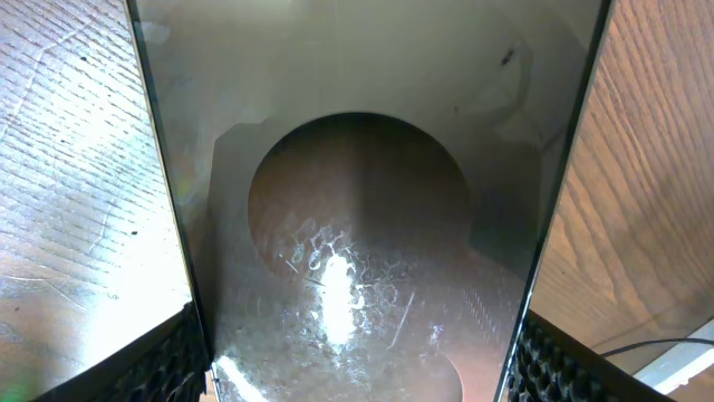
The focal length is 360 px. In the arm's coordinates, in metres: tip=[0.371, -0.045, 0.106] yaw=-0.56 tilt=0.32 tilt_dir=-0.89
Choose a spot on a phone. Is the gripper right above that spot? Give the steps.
Phone: pixel (365, 118)
Where the gripper would land: (356, 329)
Gap right in the picture ≈ 0.001 m
Gap up in the picture ≈ 0.056 m
Picture right, in the arm's axes = (cos(yaw), sin(yaw)) = (cos(-0.56), sin(-0.56)) = (0.847, -0.531)
Picture up, in the arm's axes = (-sin(yaw), cos(yaw)) = (0.531, 0.847)
Move = gap right * picture right + gap up * picture up = 0.001 * (0.847, -0.531) + 0.056 * (0.531, 0.847) = (0.031, 0.047) m
New position = tip + move = (0.371, -0.045) + (0.031, 0.047) = (0.402, 0.002) m
Length of the move = sqrt(0.031^2 + 0.047^2) = 0.056 m
Lined up (within 0.02 m)? 0.056 >= 0.02, so no
